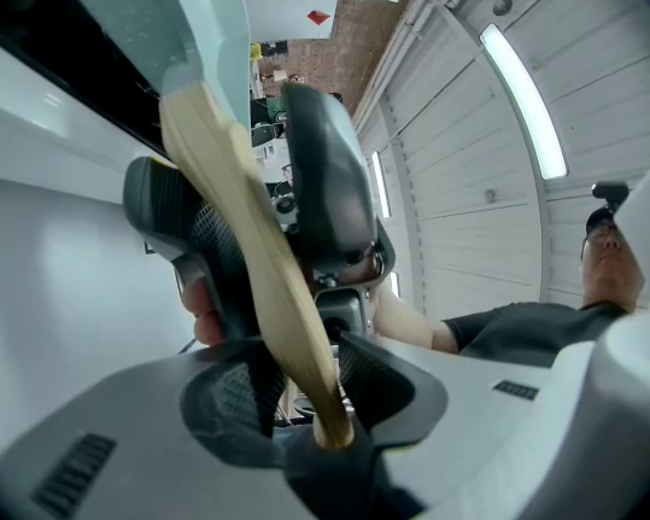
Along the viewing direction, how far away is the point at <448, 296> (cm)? About 214.5 cm
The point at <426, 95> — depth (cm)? About 156.9 cm
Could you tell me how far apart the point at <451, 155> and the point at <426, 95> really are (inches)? About 33.2 in
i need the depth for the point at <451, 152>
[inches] About 62.4 in
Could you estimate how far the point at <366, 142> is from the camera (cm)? About 329.0 cm
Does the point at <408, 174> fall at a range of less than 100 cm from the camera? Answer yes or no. No
